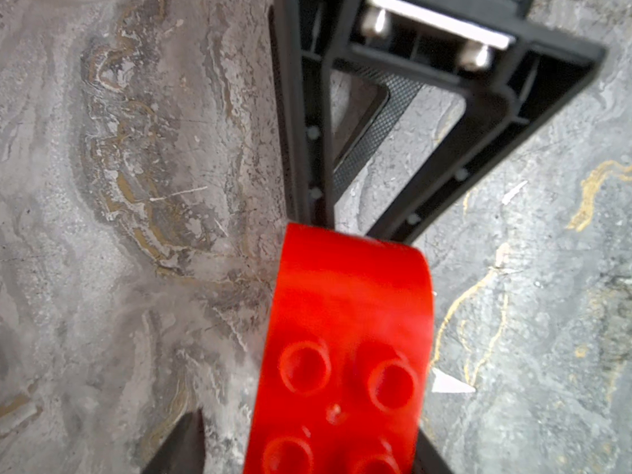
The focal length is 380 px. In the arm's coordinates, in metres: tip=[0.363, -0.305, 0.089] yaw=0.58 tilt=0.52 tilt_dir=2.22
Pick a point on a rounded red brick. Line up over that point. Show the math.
Rounded red brick: pixel (338, 368)
Going straight down, the gripper lands at: (293, 425)
Error right in the image ≈ 0.009 m
Error up in the image ≈ 0.021 m
Image right, in the arm's axes = (cos(yaw), sin(yaw)) = (cos(0.58), sin(0.58)) = (0.836, 0.548)
Image up, in the arm's axes = (-sin(yaw), cos(yaw)) = (-0.548, 0.836)
Move = error right × image right + error up × image up = 0.009 × (0.836, 0.548) + 0.021 × (-0.548, 0.836) = (-0.004, 0.022) m
Goal = tip + move = (0.363, -0.305) + (-0.004, 0.022) = (0.359, -0.283) m
Distance to move = √((-0.004)² + 0.022²) = 0.022 m
Lined up before moving (within 0.02 m)? 0.022 ≥ 0.02, so no
